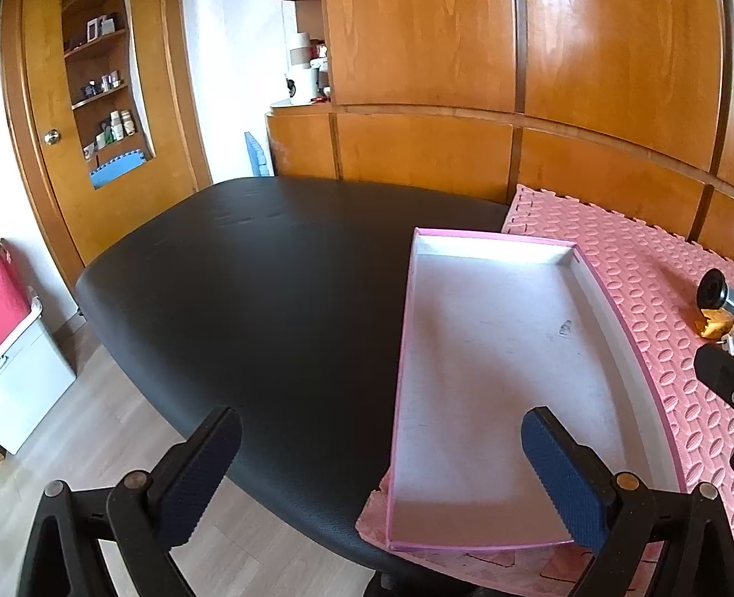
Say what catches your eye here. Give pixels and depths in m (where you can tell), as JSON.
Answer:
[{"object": "black padded table", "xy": [252, 288], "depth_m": 0.406}, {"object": "shallow pink-rimmed tray", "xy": [411, 343]}]

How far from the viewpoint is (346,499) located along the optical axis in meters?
0.195

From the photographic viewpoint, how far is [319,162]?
2.442ft

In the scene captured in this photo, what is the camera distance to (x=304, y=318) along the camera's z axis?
35.0cm

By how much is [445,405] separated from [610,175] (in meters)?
0.514

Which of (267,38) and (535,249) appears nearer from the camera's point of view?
(535,249)

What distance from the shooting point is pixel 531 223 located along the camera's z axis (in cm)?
42.2

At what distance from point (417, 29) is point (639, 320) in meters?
0.572

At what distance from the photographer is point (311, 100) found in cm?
71.6

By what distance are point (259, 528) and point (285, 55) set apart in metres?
1.544

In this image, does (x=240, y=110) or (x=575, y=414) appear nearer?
(x=575, y=414)

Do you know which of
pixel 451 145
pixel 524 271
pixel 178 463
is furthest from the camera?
pixel 451 145

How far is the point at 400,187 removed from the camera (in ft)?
2.112

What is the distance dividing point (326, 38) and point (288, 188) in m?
0.348

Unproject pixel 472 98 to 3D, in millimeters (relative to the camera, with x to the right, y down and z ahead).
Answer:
(181, -353, 495)

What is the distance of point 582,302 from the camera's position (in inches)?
11.15

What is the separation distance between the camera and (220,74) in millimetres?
1279

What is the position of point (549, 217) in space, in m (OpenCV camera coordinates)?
(0.268, -0.122, 0.436)
